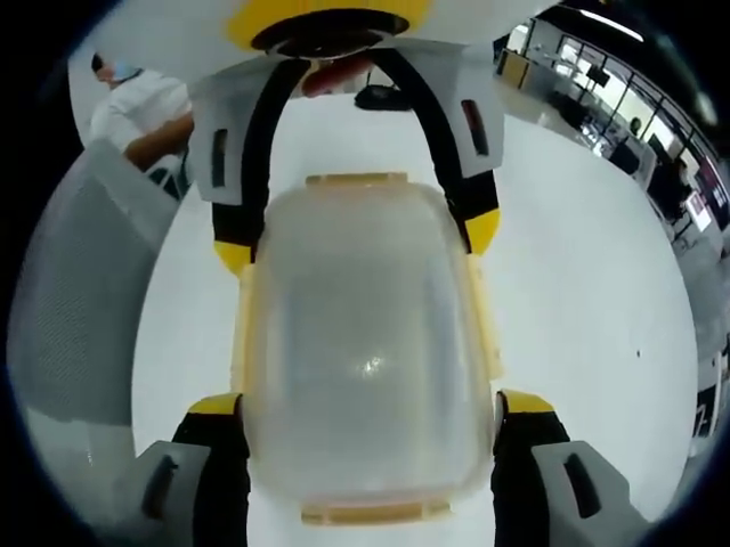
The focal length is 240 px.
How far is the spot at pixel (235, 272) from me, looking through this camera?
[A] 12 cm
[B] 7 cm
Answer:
[A]
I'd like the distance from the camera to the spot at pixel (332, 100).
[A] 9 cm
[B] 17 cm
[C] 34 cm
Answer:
[C]
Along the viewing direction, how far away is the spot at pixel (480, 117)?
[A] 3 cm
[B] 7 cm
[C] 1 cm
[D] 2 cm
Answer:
[B]
